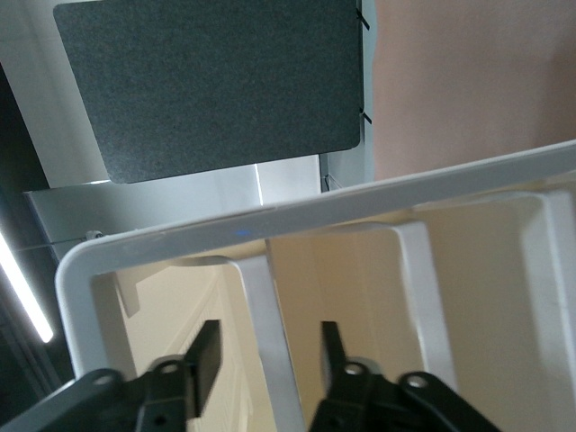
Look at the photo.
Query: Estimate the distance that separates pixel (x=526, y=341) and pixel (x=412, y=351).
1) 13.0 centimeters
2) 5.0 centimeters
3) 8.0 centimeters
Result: 3
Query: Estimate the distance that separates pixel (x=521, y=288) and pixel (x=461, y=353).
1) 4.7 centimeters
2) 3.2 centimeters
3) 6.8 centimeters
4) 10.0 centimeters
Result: 1
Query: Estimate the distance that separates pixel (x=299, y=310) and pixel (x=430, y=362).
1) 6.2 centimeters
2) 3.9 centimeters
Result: 1
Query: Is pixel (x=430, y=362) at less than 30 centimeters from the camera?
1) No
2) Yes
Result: 2
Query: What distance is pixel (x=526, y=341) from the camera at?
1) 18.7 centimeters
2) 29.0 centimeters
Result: 1
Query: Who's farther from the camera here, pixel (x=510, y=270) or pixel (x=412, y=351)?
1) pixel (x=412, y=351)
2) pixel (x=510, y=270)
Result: 2
